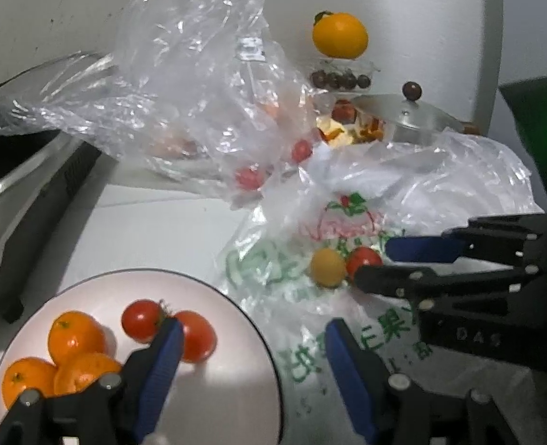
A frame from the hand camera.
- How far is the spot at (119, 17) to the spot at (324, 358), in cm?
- 59.8 centimeters or so.
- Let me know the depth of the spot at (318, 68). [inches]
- 18.4 inches or so.
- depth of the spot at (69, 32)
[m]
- Roughly 0.359 meters.
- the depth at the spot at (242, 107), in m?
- Close to 0.267 meters.
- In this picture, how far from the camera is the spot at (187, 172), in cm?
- Roughly 30.1 centimeters from the viewpoint.
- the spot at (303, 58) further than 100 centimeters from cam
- no
